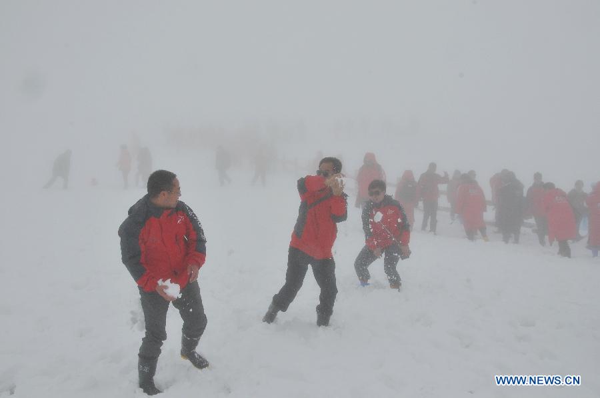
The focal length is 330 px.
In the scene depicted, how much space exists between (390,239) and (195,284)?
334 cm

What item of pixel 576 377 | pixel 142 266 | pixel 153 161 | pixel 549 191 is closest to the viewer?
pixel 142 266

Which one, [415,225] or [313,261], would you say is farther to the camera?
[415,225]

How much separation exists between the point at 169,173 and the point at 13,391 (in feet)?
8.73

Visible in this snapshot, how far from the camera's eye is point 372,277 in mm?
6422

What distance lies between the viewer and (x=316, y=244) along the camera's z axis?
397cm

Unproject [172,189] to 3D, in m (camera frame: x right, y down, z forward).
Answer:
(-1.16, -0.08, 3.03)

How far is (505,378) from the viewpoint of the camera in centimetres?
341

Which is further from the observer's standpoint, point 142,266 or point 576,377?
point 576,377

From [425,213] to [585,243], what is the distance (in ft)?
18.3

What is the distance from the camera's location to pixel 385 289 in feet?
18.4

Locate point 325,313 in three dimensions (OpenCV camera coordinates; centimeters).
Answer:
(32, 144, 422)

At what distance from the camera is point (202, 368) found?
3432 mm

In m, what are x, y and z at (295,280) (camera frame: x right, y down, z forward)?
(-0.05, 0.98, 4.05)

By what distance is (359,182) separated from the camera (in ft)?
38.2

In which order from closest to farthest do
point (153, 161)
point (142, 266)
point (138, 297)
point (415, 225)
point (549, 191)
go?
point (142, 266) < point (138, 297) < point (549, 191) < point (415, 225) < point (153, 161)

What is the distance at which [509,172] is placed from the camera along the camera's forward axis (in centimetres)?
1138

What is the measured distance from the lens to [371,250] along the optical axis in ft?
18.2

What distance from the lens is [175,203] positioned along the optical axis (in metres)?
3.08

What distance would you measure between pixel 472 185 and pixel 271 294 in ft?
27.2

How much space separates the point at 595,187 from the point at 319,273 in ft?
33.5

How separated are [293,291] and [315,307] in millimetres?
1092

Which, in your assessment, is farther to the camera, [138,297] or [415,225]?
[415,225]
